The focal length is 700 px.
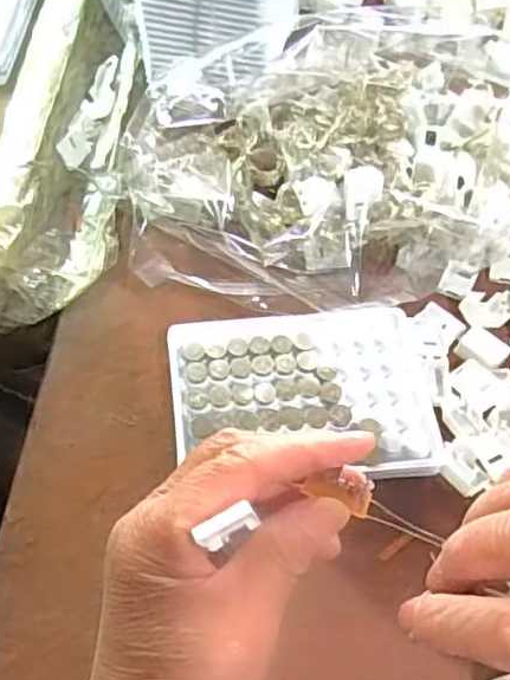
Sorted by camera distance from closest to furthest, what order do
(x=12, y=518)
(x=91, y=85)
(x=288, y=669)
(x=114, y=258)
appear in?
(x=288, y=669) < (x=12, y=518) < (x=114, y=258) < (x=91, y=85)

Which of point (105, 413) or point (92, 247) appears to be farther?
point (92, 247)

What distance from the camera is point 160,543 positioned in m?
0.206

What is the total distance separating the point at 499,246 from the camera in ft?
1.425

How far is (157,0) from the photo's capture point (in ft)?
1.624

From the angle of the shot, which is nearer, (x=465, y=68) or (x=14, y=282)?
(x=14, y=282)

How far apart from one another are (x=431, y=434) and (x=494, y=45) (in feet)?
1.179

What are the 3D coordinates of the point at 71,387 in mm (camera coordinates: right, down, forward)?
(-102, 26, 380)

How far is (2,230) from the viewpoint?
1.303 ft

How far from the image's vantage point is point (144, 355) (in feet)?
1.302

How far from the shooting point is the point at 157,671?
19.8 cm

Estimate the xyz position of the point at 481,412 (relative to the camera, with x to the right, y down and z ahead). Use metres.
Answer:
(0.119, 0.038, 0.371)

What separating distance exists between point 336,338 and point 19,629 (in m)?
0.215

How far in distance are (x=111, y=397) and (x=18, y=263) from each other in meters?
0.099

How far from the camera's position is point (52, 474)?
0.353 meters

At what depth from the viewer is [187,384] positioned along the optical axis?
14.08 inches

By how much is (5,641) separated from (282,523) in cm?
16.6

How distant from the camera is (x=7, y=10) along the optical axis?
19.86 inches

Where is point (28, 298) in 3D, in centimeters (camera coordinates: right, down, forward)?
(-13.2, -2.4, 40.3)

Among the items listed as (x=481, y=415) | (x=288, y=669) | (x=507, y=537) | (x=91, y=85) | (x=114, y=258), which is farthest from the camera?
(x=91, y=85)

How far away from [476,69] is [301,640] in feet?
1.458

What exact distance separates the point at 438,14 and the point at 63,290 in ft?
1.266
